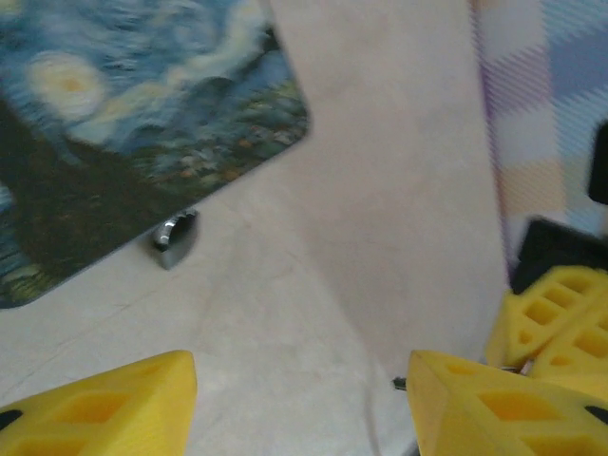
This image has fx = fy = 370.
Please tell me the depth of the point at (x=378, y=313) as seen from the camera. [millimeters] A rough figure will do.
373 mm or so.
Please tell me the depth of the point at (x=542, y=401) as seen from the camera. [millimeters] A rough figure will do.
66 mm or so.
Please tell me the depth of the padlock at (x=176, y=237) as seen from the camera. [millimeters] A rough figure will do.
204 mm or so.
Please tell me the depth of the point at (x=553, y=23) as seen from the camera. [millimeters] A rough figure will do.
551 mm or so.
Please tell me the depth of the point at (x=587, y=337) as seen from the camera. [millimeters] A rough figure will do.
135 mm or so.
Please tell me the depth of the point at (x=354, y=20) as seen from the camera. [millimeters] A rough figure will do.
369 mm or so.
